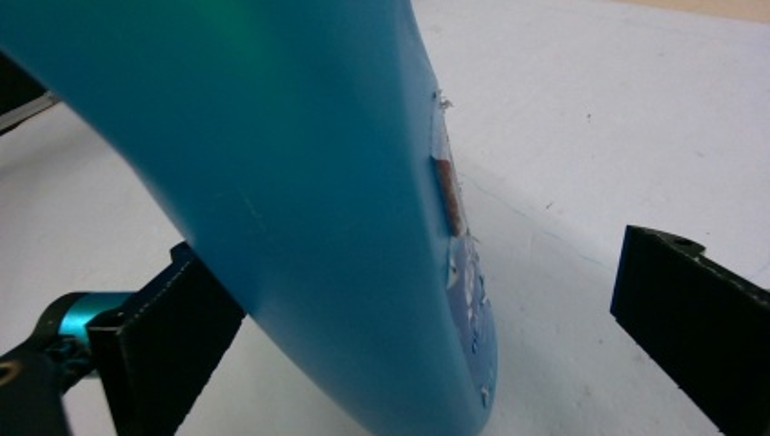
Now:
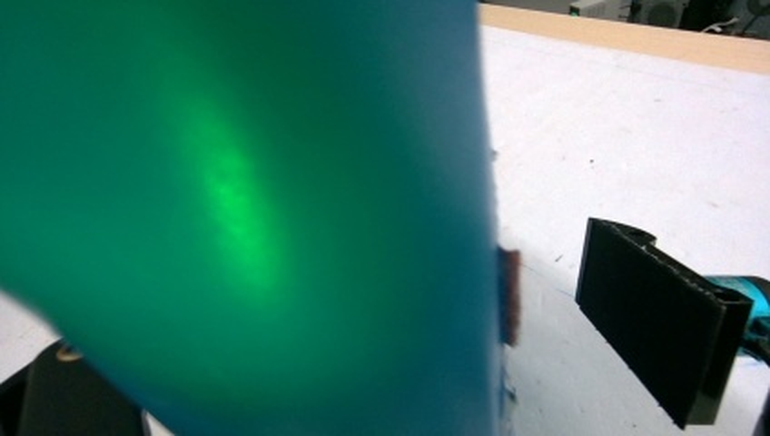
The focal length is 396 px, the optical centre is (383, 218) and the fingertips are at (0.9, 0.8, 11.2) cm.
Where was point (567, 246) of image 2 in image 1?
[558, 194]
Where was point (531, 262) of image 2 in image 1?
[524, 209]
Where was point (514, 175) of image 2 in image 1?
[514, 130]
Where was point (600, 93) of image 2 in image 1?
[604, 49]
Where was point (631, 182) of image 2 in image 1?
[624, 134]
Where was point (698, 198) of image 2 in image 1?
[685, 148]
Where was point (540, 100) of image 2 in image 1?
[545, 58]
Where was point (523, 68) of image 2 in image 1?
[532, 25]
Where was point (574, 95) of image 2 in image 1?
[579, 51]
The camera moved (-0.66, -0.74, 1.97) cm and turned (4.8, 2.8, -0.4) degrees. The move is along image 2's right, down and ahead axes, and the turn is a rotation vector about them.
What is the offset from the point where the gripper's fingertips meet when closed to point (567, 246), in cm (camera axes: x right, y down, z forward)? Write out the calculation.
Same point in image 1: (558, 194)
Lens distortion: small
With the camera's turn undone = (558, 194) rotated by (-4.8, -2.8, 0.4) degrees = (535, 228)
Disparity in x = 535 − 567 = -32 px
Pixels from centre = 535 − 383 = 152 px
Depth = (focal length × move right − pixels from centre × move ahead) ÷ disparity = (396 × (-0.66) − 152 × 1.97) ÷ (-32) = (-261.36 − 299.44) ÷ (-32) = -560.8 ÷ (-32) = 17.5 cm
Right of the camera = (x − centre x) × depth ÷ focal length = (567 − 383) × 17.5 ÷ 396 = 8.1 cm
Down from the camera = (y − centre y) × depth ÷ focal length = (246 − 218) × 17.5 ÷ 396 = 1.2 cm
Offset = (right, down, depth) − fingertips = (8.1, 1.2, 17.5) − (0.9, 0.8, 11.2) = (7.2, 0.4, 6.3) cm
Would closing now pinch that exact spot? no
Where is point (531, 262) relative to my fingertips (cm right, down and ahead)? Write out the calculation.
Same point in image 1: (524, 209)
Lens distortion: small
With the camera's turn undone = (524, 209) rotated by (-4.8, -2.8, 0.4) degrees = (503, 243)
Disparity in x = 503 − 531 = -28 px
Pixels from centre = 503 − 383 = 120 px
Depth = (focal length × move right − pixels from centre × move ahead) ÷ disparity = (396 × (-0.66) − 120 × 1.97) ÷ (-28) = (-261.36 − 236.4) ÷ (-28) = -497.76 ÷ (-28) = 17.8 cm
Right of the camera = (x − centre x) × depth ÷ focal length = (531 − 383) × 17.8 ÷ 396 = 6.7 cm
Down from the camera = (y − centre y) × depth ÷ focal length = (262 − 218) × 17.8 ÷ 396 = 2.0 cm
Offset = (right, down, depth) − fingertips = (6.7, 2.0, 17.8) − (0.9, 0.8, 11.2) = (5.8, 1.2, 6.6) cm
Would closing now pinch that exact spot? no
